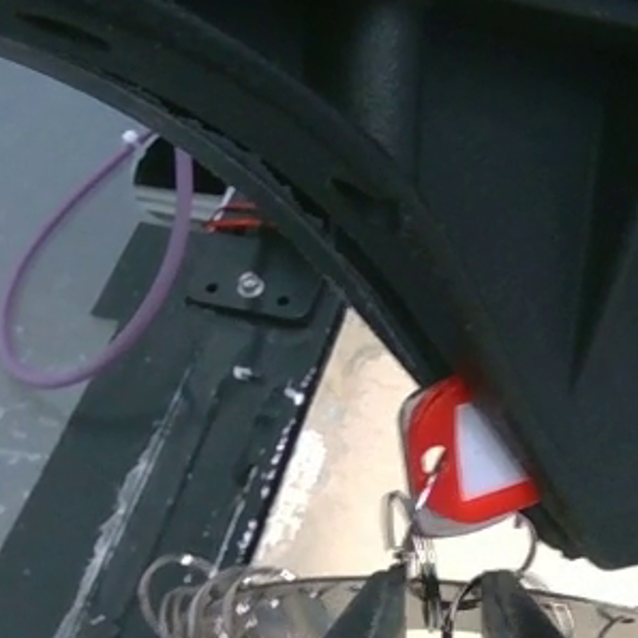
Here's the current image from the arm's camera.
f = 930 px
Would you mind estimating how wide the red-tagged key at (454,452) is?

Approximately 0.6 inches.

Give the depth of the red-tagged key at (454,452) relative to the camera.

Depth: 5.0 inches.

